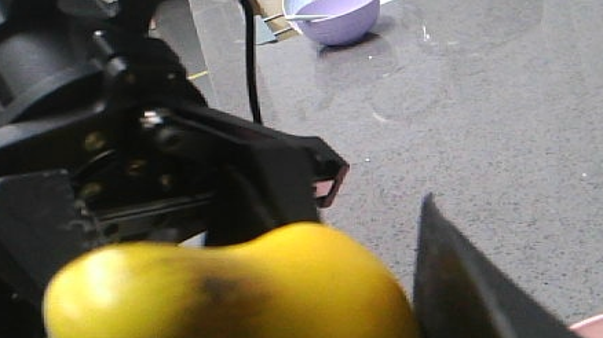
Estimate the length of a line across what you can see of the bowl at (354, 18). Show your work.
Real span: about 11.5 cm
Edges: (302, 31), (379, 5)
Apparent span = sqrt((379 - 302)^2 + (31 - 5)^2) = 81 px
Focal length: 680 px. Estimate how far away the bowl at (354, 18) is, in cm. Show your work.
Distance = focal length * real span / apparent span = 680 * 11.5 / 81 = 96.5 cm
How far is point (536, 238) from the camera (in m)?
0.482
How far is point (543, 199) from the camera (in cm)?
51.9
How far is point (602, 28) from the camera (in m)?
0.756
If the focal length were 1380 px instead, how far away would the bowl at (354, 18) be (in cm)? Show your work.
Distance = focal length * real span / apparent span = 1380 * 11.5 / 81 = 195.9 cm
